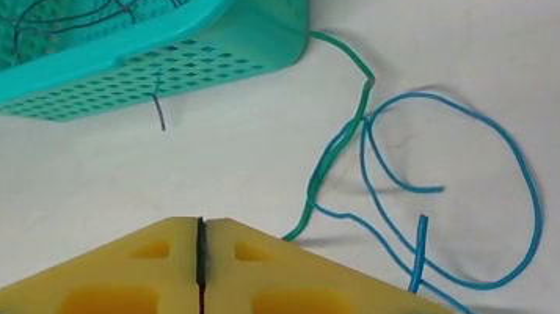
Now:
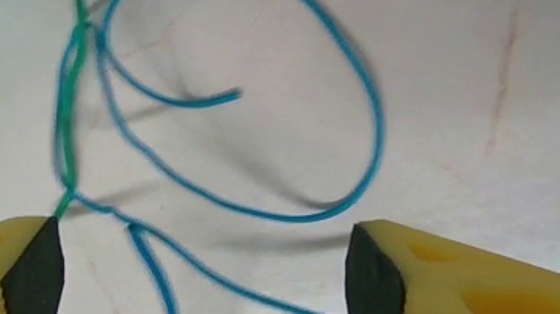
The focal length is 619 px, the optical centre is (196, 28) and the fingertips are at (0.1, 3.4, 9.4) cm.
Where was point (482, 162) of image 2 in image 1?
out of view
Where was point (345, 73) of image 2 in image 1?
[523, 194]
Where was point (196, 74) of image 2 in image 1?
[418, 171]
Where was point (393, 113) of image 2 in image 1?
[550, 229]
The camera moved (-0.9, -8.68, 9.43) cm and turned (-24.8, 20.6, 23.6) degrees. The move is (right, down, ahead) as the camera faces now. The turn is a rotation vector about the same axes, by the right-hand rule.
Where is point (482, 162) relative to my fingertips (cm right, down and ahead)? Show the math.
Match in image 1: out of view, so can't triangulate
Depth by eye ~ 13.8 cm
Right of the camera = (x - centre x) * depth / focal length = (482 - 196) * 13.8 / 619 = 6.4 cm
Down from the camera = (y - centre y) * depth / focal length = (162 - 28) * 13.8 / 619 = 3.0 cm
Offset = (right, down, depth) - fingertips = (6.4, 3.0, 13.8) - (0.1, 3.4, 9.4) = (6.3, -0.4, 4.4) cm
Between the fingers? no
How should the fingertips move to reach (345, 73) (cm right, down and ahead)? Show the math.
Match in image 1: (523, 194)
Lens distortion: small
Corrected for the turn = (523, 194) rotated by (24.8, -20.6, -23.6) degrees = (262, -166)
Shift in y = -166 - 73 = -239 px
Pixels from centre = -166 - 28 = -194 px
Depth = (focal length * move down - pixels from centre * move ahead) / shift = (619 * (-8.68) - (-194) * 9.43) / (-239) = (-5372.92 - (-1829.42)) / (-239) = -3543.5 / (-239) = 14.8 cm
Right of the camera = (x - centre x) * depth / focal length = (345 - 196) * 14.8 / 619 = 3.6 cm
Down from the camera = (y - centre y) * depth / focal length = (73 - 28) * 14.8 / 619 = 1.1 cm
Offset = (right, down, depth) - fingertips = (3.6, 1.1, 14.8) - (0.1, 3.4, 9.4) = (3.5, -2.3, 5.4) cm
Between the fingers? no
